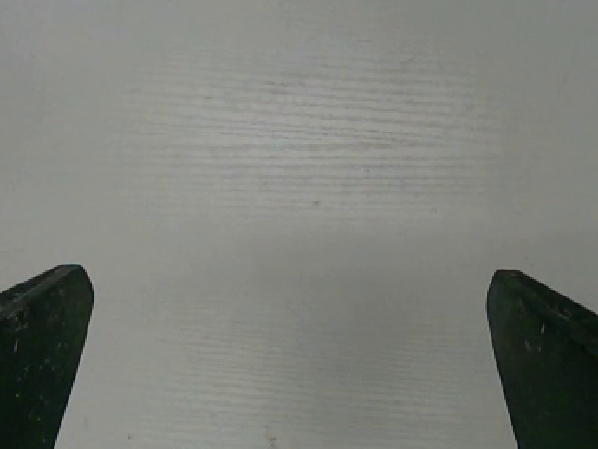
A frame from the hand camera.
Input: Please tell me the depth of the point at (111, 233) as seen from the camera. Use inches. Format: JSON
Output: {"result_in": 13.9}
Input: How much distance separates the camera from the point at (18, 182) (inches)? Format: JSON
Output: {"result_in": 14.0}
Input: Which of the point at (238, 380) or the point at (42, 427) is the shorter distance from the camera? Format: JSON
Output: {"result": "point at (42, 427)"}
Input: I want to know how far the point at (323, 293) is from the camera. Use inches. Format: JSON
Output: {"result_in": 13.6}
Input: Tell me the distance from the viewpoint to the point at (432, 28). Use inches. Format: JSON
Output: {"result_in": 13.2}
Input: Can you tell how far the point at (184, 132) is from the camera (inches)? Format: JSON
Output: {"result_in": 13.7}
